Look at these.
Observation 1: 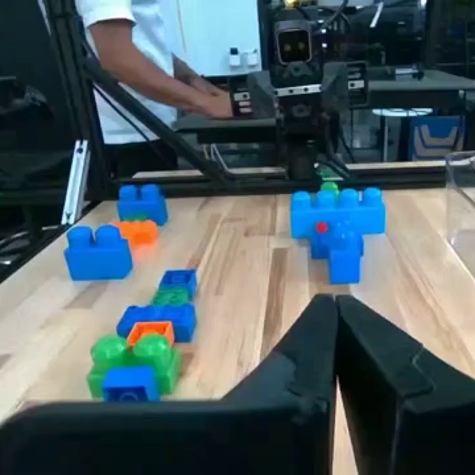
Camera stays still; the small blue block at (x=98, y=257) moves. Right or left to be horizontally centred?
right
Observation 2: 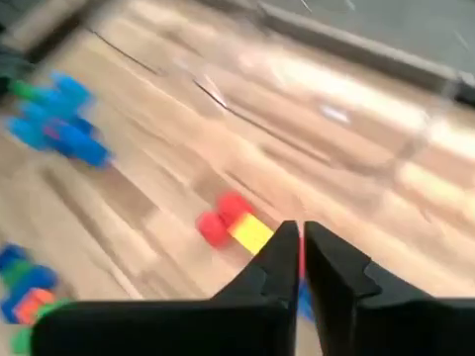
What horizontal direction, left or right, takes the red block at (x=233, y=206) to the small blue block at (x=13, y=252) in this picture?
left
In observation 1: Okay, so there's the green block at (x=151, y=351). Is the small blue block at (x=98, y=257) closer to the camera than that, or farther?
farther
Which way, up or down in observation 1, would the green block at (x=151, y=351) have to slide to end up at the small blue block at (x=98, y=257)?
up
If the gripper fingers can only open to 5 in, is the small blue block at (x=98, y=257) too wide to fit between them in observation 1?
Nope
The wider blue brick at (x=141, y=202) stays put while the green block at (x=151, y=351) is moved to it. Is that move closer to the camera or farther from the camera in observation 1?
farther
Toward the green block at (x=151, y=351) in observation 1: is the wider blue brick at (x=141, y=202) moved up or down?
down
